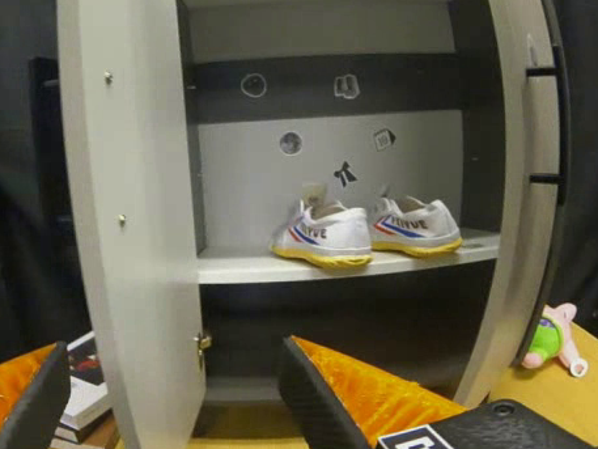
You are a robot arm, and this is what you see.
camera-to-point at (210, 84) distance = 65.4 centimetres.
camera-to-point at (444, 214) distance = 46.2 centimetres.
less depth (the point at (408, 139) vs the point at (43, 341)) = The point at (408, 139).
range to the point at (339, 266) = 46.8 centimetres.
